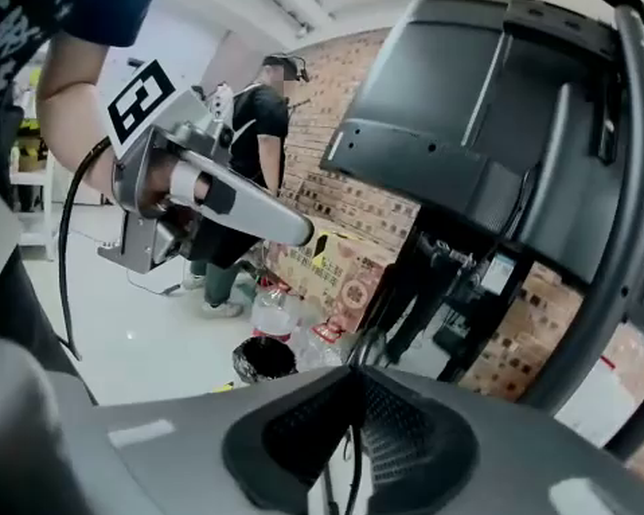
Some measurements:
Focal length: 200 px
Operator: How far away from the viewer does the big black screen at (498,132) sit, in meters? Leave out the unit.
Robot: 0.216
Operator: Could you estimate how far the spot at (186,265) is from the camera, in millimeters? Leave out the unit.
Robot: 1434
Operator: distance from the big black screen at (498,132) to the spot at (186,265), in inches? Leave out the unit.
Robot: 70.4
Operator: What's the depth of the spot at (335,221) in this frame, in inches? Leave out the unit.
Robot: 50.3
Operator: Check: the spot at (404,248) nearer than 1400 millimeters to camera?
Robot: Yep
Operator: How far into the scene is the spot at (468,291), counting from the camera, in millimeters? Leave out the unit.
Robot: 471
